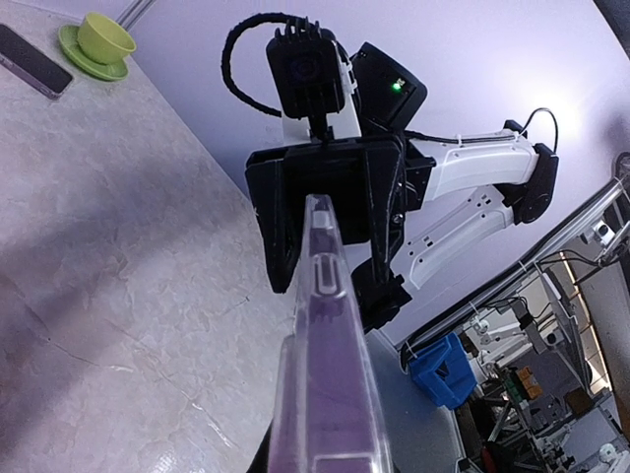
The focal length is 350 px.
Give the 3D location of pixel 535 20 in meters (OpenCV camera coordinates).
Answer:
(0.471, -0.464, 0.539)

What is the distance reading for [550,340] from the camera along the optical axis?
0.703 meters

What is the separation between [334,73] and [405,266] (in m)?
0.415

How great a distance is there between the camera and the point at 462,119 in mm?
629

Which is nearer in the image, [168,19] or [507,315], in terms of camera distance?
[168,19]

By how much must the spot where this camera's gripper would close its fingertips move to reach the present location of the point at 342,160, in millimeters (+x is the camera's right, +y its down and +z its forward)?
(14, -95, 104)

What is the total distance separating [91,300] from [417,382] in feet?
2.280

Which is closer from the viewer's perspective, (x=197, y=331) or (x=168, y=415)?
(x=168, y=415)

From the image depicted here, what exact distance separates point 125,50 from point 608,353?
5843 millimetres

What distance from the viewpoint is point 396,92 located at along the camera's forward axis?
0.262 meters

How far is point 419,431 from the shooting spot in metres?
0.573

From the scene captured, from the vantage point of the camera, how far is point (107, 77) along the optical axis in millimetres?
431

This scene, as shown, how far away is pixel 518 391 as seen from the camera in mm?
3173

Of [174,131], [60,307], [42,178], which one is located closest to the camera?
[60,307]

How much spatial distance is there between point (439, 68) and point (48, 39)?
696 mm

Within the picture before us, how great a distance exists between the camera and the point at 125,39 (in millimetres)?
476

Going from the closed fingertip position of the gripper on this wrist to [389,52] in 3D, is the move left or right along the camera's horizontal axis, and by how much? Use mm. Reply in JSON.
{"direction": "right", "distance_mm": 142}

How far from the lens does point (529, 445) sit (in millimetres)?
2561

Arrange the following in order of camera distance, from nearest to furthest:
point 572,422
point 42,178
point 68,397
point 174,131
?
point 68,397 < point 42,178 < point 174,131 < point 572,422

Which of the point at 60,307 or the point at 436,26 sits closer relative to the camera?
the point at 60,307

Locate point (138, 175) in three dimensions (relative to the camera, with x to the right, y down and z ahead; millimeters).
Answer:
(-220, -76, 388)

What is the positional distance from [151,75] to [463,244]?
2.397 feet

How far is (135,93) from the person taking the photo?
51.1 cm

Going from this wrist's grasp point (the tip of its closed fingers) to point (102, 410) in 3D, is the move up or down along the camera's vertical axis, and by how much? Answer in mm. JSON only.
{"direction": "down", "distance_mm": 65}

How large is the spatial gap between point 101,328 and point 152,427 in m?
0.083

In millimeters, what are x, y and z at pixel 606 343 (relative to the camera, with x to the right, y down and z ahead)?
(4180, 1527, 3608)

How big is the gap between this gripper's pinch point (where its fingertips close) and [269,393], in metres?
0.275
